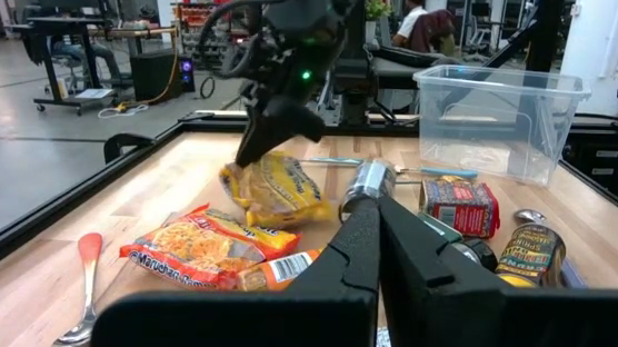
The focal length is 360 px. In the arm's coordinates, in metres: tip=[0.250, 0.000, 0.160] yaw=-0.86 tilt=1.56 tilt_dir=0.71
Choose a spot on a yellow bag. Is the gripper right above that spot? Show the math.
Yellow bag: pixel (273, 190)
Going straight down, the gripper lands: below the image
Gap right in the image ≈ -0.090 m
Gap up in the image ≈ 0.280 m
Image right, in the arm's axes = (cos(yaw), sin(yaw)) = (cos(-0.86), sin(-0.86)) = (0.652, -0.758)
Image up, in the arm's axes = (-sin(yaw), cos(yaw)) = (0.758, 0.652)
Move = gap right × image right + gap up × image up = -0.090 × (0.652, -0.758) + 0.280 × (0.758, 0.652) = (0.154, 0.251) m
Target = tip + move = (0.250, 0.000) + (0.154, 0.251) = (0.404, 0.251) m
Distance to move = √(0.154² + 0.251²) = 0.294 m
Lined up (within 0.02 m)? 0.294 ≥ 0.02, so no
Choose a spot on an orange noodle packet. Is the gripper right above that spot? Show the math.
Orange noodle packet: pixel (206, 247)
Going straight down, the gripper lands: below the image
Gap right in the image ≈ -0.136 m
Gap up in the image ≈ 0.181 m
Image right, in the arm's axes = (cos(yaw), sin(yaw)) = (cos(-0.86), sin(-0.86)) = (0.652, -0.758)
Image up, in the arm's axes = (-sin(yaw), cos(yaw)) = (0.758, 0.652)
Move = gap right × image right + gap up × image up = -0.136 × (0.652, -0.758) + 0.181 × (0.758, 0.652) = (0.049, 0.221) m
Target = tip + move = (0.250, 0.000) + (0.049, 0.221) = (0.299, 0.221) m
Distance to move = √(0.049² + 0.221²) = 0.226 m
Lined up (within 0.02 m)? 0.226 ≥ 0.02, so no
